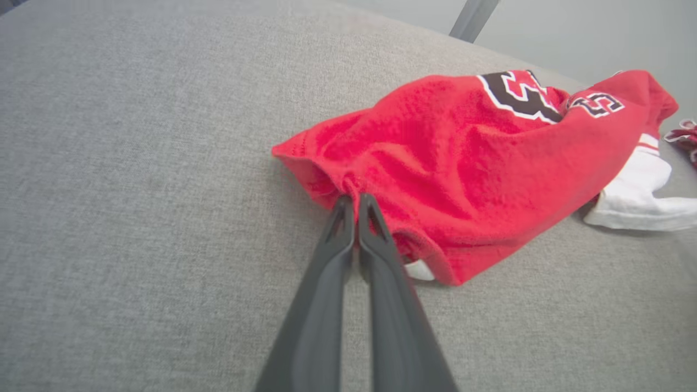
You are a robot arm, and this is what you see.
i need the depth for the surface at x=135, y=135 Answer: approx. 16 cm
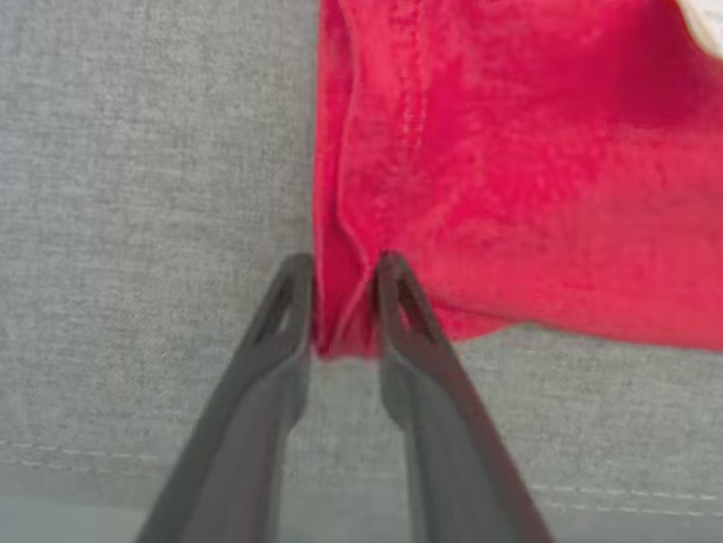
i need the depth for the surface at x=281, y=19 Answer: approx. 12 cm
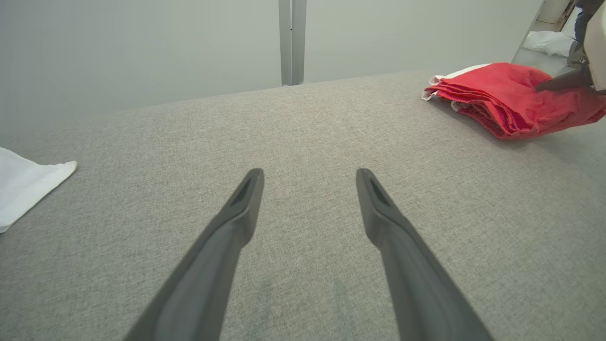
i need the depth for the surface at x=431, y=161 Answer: approx. 25 cm
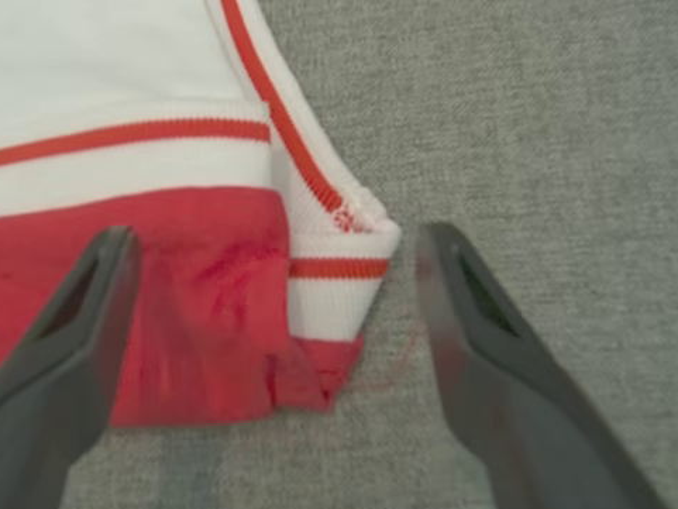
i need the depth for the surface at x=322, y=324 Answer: approx. 12 cm
